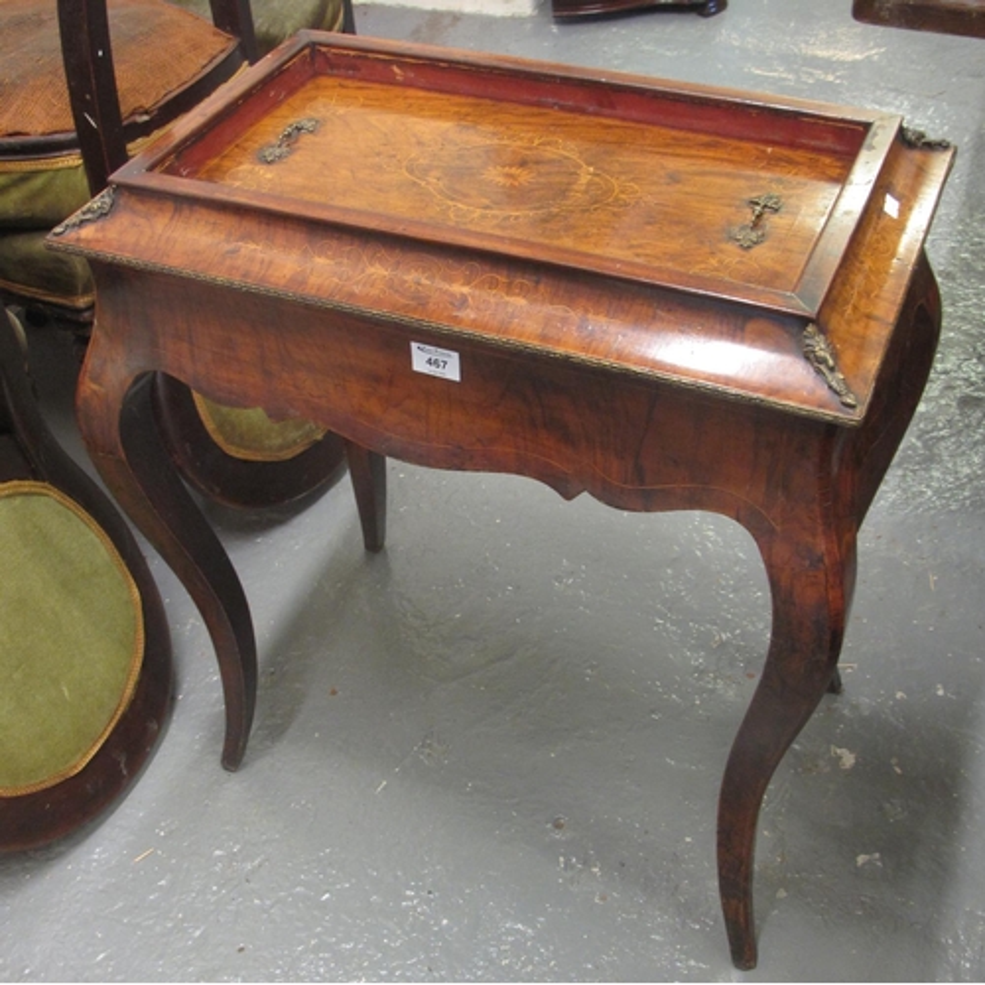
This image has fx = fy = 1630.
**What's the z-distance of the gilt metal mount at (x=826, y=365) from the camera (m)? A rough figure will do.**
1.13 m.

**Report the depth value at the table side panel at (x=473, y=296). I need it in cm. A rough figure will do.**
122 cm.

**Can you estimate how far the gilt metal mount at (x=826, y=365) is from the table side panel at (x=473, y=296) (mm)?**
266 mm.

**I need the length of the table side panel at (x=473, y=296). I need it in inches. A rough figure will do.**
24 in.

